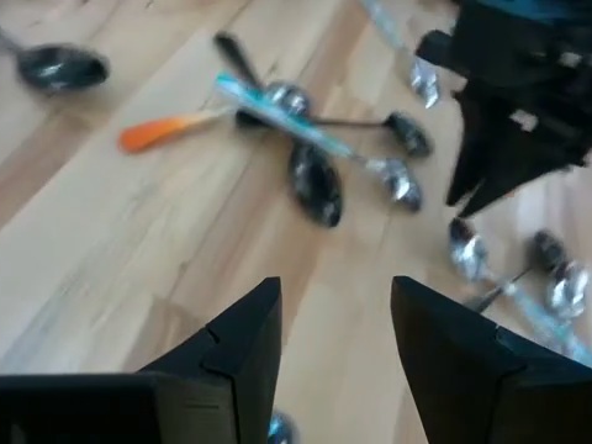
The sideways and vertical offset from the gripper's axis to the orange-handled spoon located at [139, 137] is 12.2cm to the left and 1.9cm up.
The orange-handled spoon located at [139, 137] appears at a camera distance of 27.4cm.
